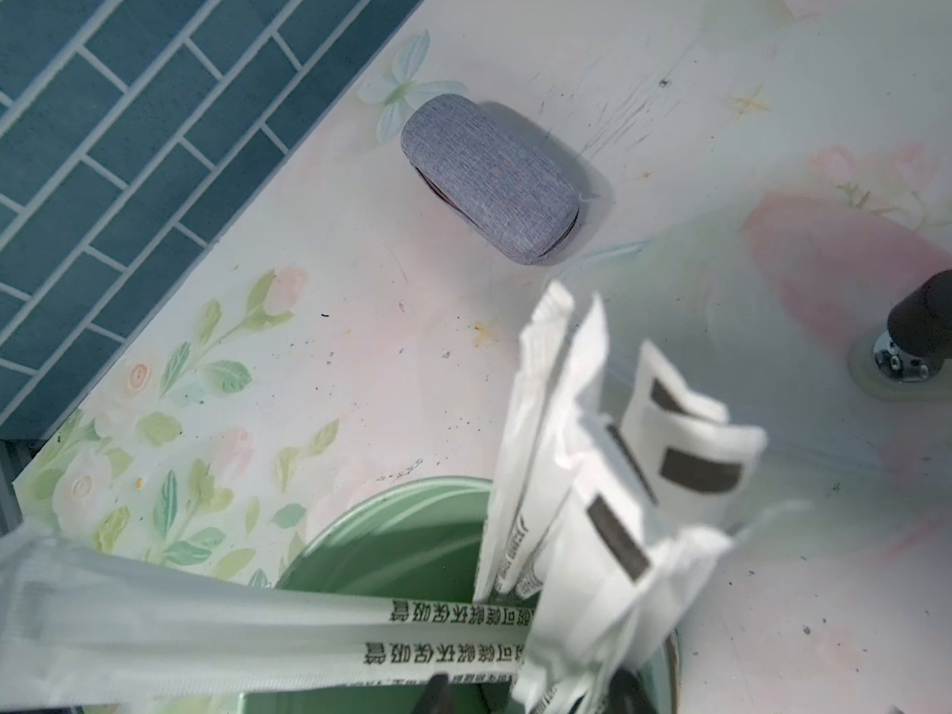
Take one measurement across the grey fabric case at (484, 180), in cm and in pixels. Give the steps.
Physical size ≈ 5.9 cm
Opposite edges: (458, 210), (520, 140)
Size in the image = √((520 − 458)² + (210 − 140)²) = 94 px
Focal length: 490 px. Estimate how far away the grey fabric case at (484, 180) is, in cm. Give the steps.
Distance from the camera = focal length × physical size / size in the image = 490 × 5.9 / 94 = 30.8 cm
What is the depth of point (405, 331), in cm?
34.7
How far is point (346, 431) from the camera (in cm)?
33.8
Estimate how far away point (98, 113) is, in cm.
38.9
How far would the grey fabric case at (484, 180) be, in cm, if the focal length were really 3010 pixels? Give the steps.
Distance from the camera = focal length × physical size / size in the image = 3010 × 5.9 / 94 = 188.9 cm
